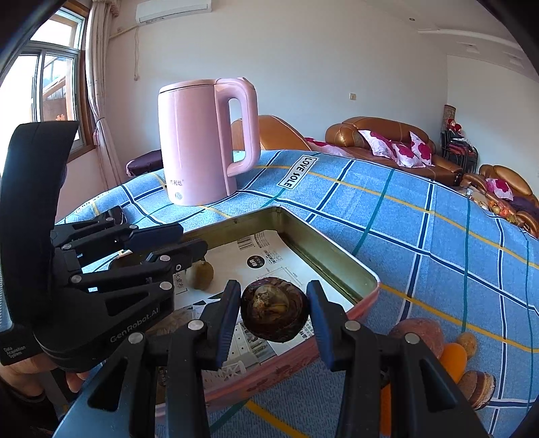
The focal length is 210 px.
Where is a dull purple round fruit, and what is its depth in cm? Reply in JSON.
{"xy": [274, 308], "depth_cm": 10.1}
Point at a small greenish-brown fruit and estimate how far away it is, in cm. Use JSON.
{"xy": [199, 276], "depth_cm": 18.7}
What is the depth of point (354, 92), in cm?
205.3
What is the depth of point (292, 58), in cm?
168.6
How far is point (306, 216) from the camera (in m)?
0.288
